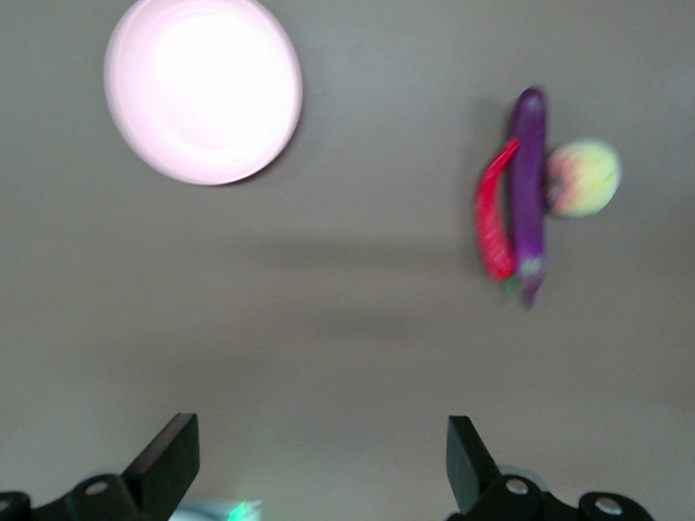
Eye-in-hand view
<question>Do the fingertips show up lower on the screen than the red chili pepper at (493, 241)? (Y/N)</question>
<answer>Y</answer>
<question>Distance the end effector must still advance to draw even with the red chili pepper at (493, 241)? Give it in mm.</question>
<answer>about 330 mm</answer>
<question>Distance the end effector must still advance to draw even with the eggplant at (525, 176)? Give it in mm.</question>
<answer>about 305 mm</answer>
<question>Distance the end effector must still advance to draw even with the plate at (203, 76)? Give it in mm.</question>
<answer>about 308 mm</answer>
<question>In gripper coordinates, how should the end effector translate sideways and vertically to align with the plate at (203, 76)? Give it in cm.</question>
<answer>14.9 cm left, then 24.0 cm up</answer>
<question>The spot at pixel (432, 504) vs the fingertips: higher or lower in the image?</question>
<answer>lower</answer>
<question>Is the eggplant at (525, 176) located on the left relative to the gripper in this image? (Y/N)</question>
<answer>N</answer>
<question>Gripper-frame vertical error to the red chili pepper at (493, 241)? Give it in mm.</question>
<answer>61 mm up</answer>
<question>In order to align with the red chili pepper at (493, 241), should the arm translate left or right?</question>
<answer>right</answer>
